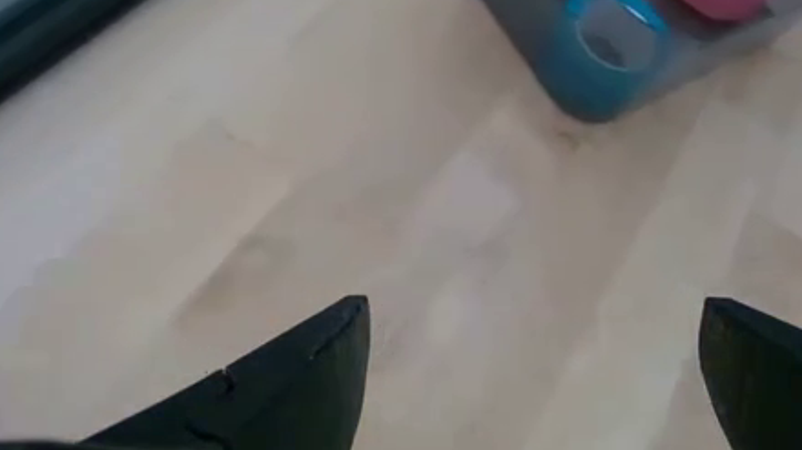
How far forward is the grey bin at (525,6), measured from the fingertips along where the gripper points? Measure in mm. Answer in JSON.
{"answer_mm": 209}
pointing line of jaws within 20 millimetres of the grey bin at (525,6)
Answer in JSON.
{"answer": false}
